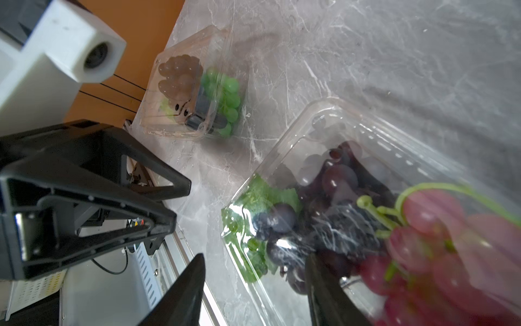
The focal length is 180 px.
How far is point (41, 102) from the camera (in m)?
0.107
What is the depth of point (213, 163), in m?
0.275
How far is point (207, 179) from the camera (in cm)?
27.6
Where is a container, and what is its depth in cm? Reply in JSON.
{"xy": [192, 100], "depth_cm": 20.5}
